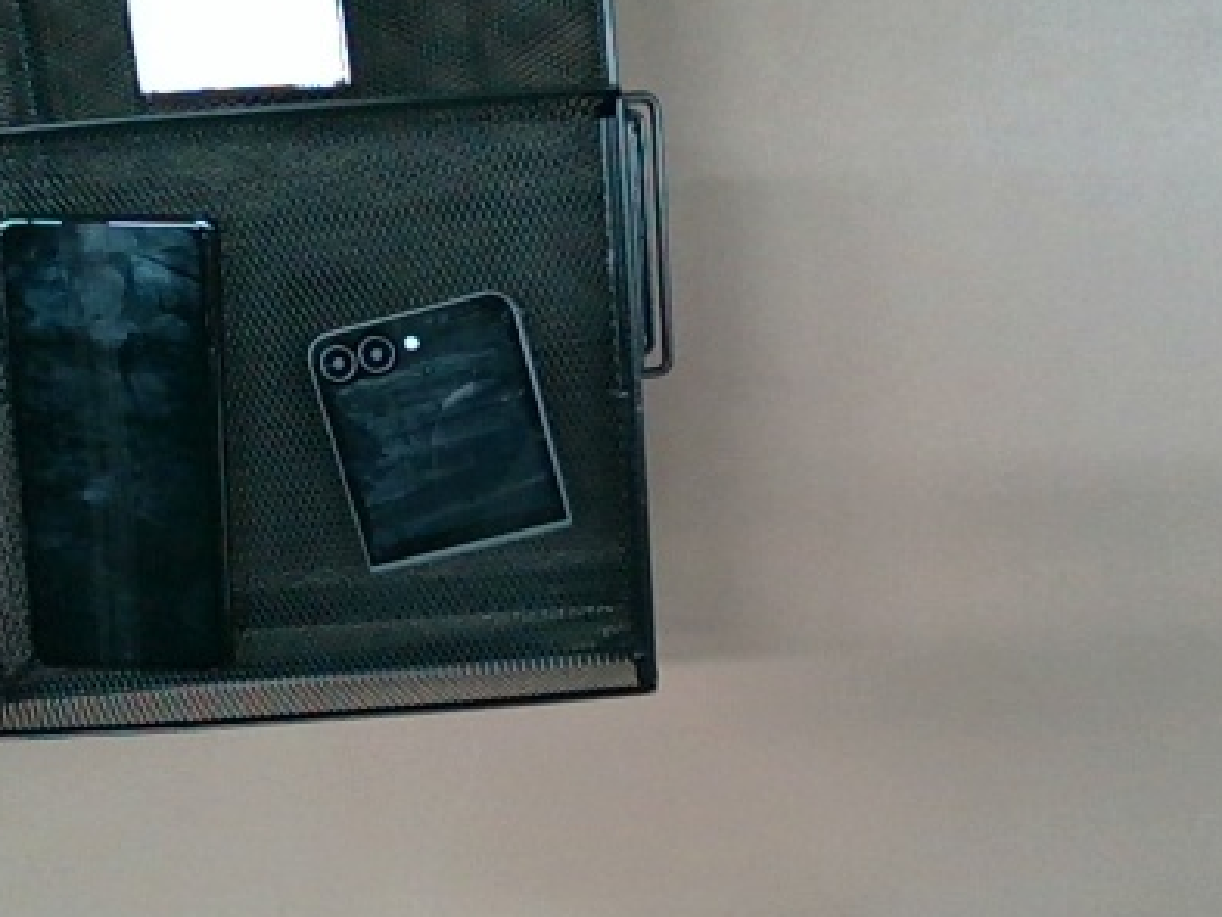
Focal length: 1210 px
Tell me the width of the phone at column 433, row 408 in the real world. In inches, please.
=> Maybe 2.8 inches.
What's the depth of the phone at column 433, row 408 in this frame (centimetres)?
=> I'd estimate 40.2 centimetres.
